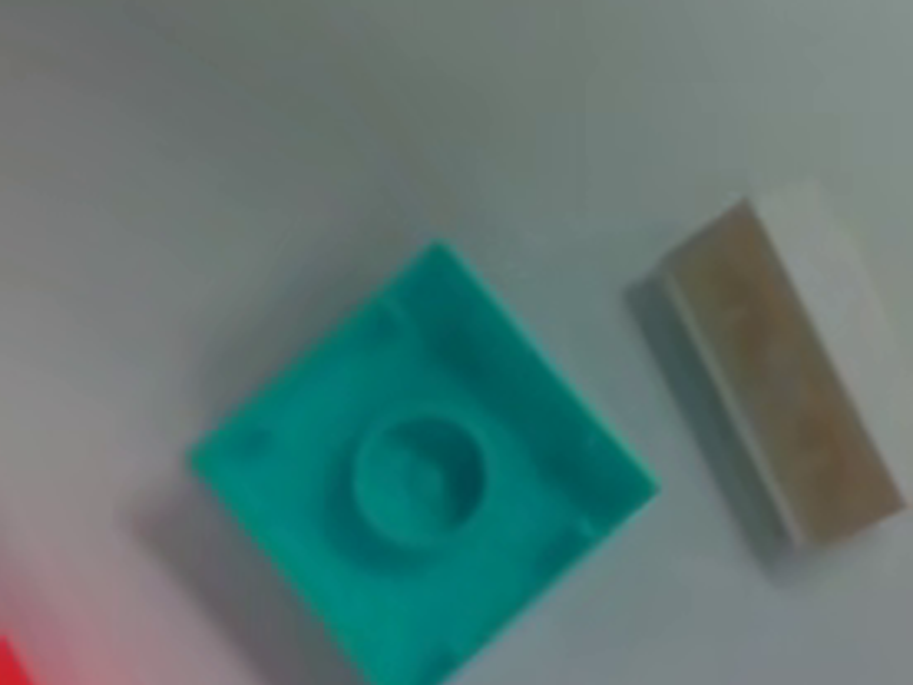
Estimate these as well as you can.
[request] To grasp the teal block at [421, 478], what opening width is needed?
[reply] About 1.2 inches.
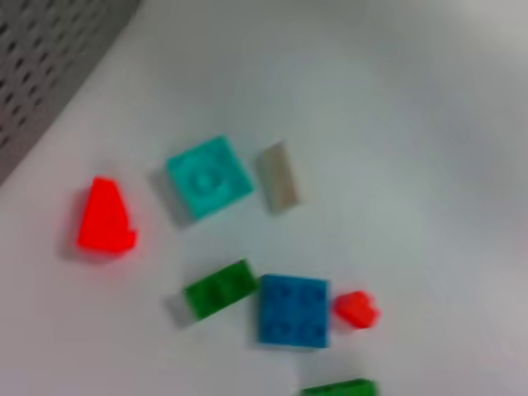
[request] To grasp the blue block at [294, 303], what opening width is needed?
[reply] About 1.2 inches.
